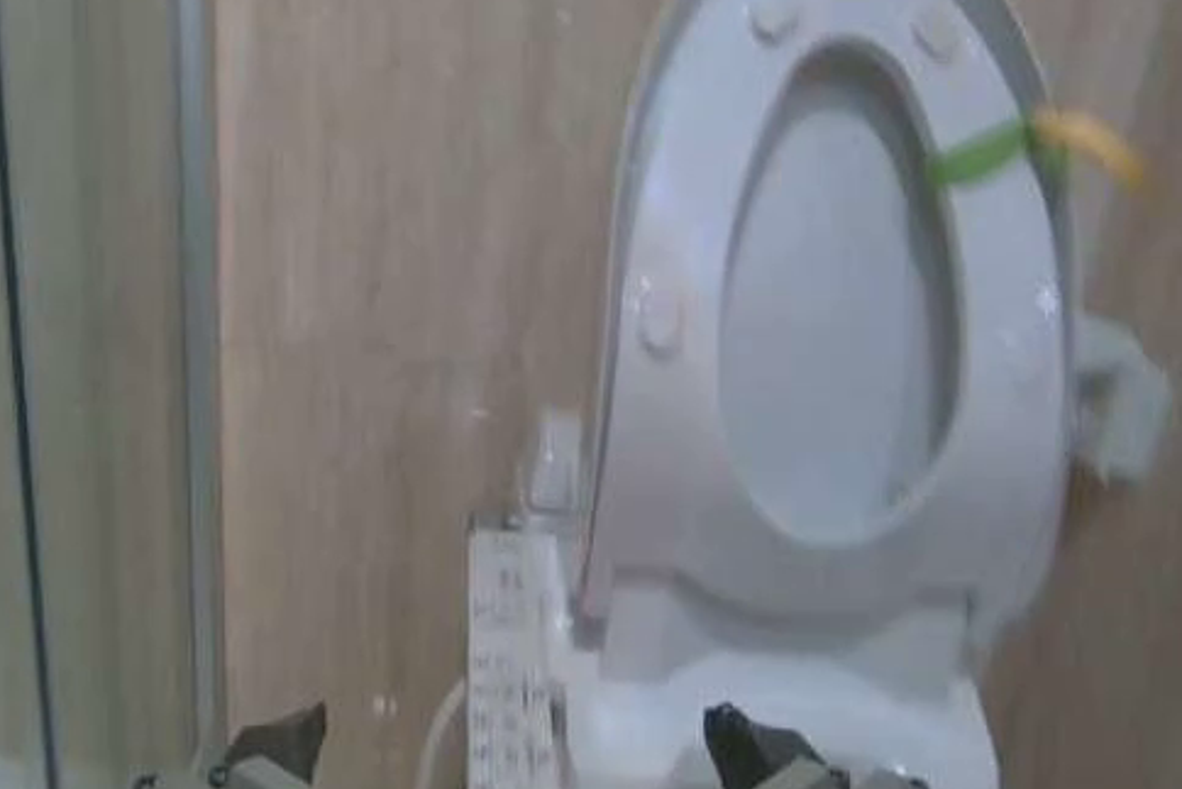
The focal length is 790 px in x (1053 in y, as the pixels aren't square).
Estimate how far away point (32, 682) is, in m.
0.606
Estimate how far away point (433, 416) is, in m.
0.973
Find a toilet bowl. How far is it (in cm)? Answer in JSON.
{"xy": [802, 531], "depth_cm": 65.9}
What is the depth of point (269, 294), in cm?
94.4
